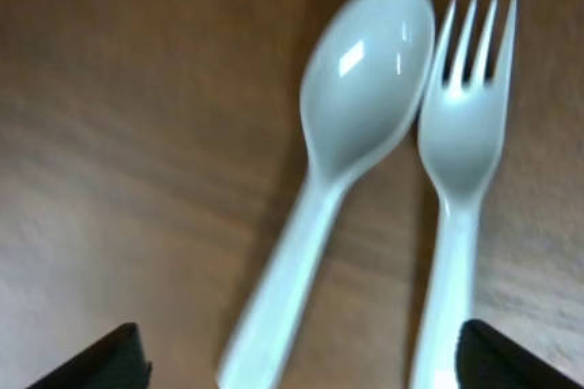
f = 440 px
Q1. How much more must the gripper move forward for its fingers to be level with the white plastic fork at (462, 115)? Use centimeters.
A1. About 5.4 cm.

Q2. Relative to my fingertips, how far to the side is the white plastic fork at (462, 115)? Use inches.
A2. Looks like 1.8 in to the right.

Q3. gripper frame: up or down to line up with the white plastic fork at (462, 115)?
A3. It's up in the gripper's frame.

